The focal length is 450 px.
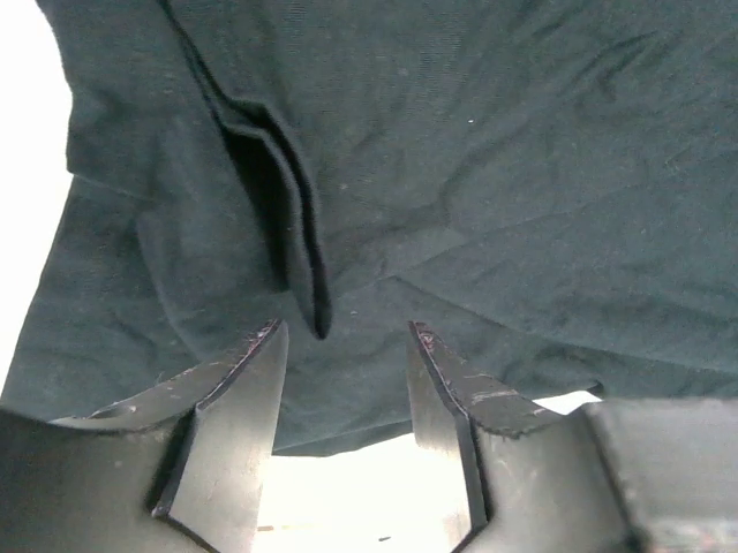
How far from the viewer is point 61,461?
46 millimetres

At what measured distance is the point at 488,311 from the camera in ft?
0.77

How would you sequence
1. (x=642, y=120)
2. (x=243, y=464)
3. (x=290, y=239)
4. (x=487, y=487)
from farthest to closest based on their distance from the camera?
(x=642, y=120) → (x=290, y=239) → (x=243, y=464) → (x=487, y=487)

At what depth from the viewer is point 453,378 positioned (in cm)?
9.3

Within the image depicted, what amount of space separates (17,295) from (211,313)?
0.232 ft

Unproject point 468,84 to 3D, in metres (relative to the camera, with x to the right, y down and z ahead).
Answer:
(0.040, -0.072, 0.164)

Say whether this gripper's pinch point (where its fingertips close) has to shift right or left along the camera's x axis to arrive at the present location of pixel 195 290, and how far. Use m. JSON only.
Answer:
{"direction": "left", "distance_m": 0.057}

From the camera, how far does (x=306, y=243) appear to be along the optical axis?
164mm

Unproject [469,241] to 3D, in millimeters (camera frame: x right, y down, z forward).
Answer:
(50, -18, 205)

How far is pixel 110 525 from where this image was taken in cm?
5.6

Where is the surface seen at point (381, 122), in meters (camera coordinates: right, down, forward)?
(0.008, -0.057, 0.164)

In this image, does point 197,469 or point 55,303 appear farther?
point 55,303

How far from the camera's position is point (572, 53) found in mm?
166

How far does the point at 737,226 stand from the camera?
0.24 m

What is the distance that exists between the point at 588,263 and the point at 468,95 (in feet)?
0.39

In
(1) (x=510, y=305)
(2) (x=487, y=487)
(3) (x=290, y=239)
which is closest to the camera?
(2) (x=487, y=487)

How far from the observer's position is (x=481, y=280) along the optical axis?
22.0 centimetres

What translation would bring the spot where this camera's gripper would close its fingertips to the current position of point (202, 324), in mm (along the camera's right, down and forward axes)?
(-58, 1, 31)

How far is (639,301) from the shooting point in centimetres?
25.4

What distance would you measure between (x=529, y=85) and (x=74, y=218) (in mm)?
172

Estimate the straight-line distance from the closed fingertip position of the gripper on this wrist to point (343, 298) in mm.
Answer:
58

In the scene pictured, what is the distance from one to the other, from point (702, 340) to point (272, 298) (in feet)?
0.86

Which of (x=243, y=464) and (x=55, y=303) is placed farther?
(x=55, y=303)

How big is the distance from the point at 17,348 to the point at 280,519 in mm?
194

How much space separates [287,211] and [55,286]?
96mm

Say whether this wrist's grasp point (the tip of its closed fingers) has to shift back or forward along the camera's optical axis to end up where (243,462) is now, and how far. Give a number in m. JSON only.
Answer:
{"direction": "back", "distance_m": 0.048}

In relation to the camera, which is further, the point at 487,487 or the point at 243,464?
the point at 243,464
